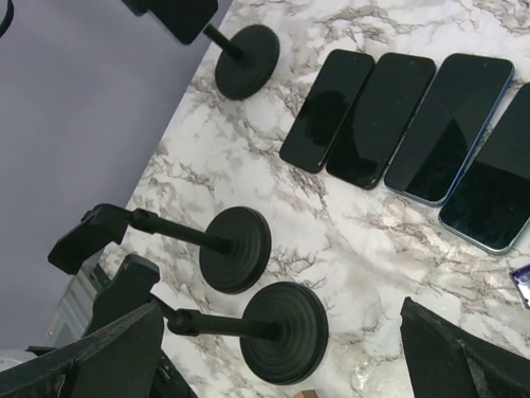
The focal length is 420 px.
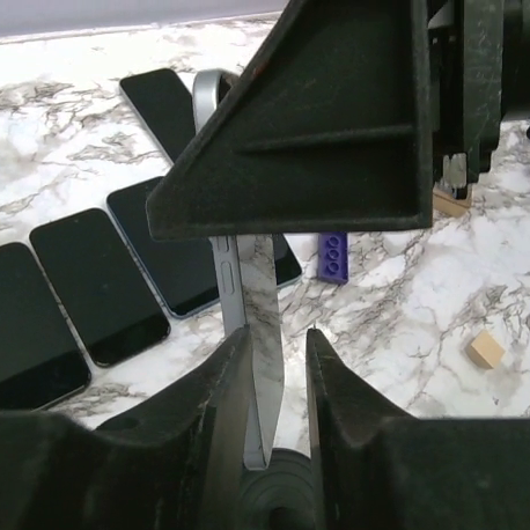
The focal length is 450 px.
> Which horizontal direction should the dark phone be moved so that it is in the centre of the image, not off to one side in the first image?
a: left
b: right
a
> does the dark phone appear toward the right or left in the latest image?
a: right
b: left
b
